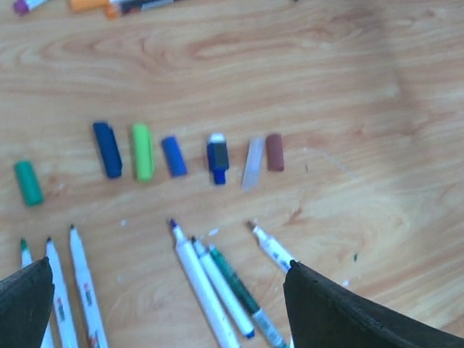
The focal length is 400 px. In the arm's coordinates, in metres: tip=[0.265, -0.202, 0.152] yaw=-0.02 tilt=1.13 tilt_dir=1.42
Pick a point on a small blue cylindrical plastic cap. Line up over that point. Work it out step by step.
Small blue cylindrical plastic cap: at (175, 162)
Where the gripper would land: (116, 290)
Gap right in the picture: about 0.039 m
Gap up in the picture: about 0.096 m
Picture right, in the arm's axes = (cos(yaw), sin(yaw)) = (cos(-0.02), sin(-0.02)) = (1.000, -0.020)
Picture up, in the arm's axes = (-sin(yaw), cos(yaw)) = (0.020, 1.000)
Move = gap right * picture right + gap up * picture up = 0.039 * (1.000, -0.020) + 0.096 * (0.020, 1.000) = (0.041, 0.095) m
Goal = tip + move = (0.265, -0.202) + (0.041, 0.095) = (0.306, -0.107) m
Length of the move = sqrt(0.041^2 + 0.095^2) = 0.103 m
Lined up already (within 0.02 m)? 0.103 >= 0.02, so no
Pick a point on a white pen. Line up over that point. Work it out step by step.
White pen: at (191, 266)
Where the gripper would land: (116, 290)
Gap right in the picture: about 0.053 m
Gap up in the picture: about 0.018 m
Picture right, in the arm's axes = (cos(yaw), sin(yaw)) = (cos(-0.02), sin(-0.02)) = (1.000, -0.020)
Picture up, in the arm's axes = (-sin(yaw), cos(yaw)) = (0.020, 1.000)
Move = gap right * picture right + gap up * picture up = 0.053 * (1.000, -0.020) + 0.018 * (0.020, 1.000) = (0.053, 0.017) m
Goal = tip + move = (0.265, -0.202) + (0.053, 0.017) = (0.318, -0.185) m
Length of the move = sqrt(0.053^2 + 0.017^2) = 0.056 m
Lined up already (within 0.02 m)? 0.056 >= 0.02, so no
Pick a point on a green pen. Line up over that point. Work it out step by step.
Green pen: at (240, 291)
Where the gripper would land: (116, 290)
Gap right in the picture: about 0.092 m
Gap up in the picture: about 0.002 m
Picture right, in the arm's axes = (cos(yaw), sin(yaw)) = (cos(-0.02), sin(-0.02)) = (1.000, -0.020)
Picture up, in the arm's axes = (-sin(yaw), cos(yaw)) = (0.020, 1.000)
Move = gap right * picture right + gap up * picture up = 0.092 * (1.000, -0.020) + 0.002 * (0.020, 1.000) = (0.092, 0.000) m
Goal = tip + move = (0.265, -0.202) + (0.092, 0.000) = (0.357, -0.202) m
Length of the move = sqrt(0.092^2 + 0.000^2) = 0.092 m
Lined up already (within 0.02 m)? 0.092 >= 0.02, so no
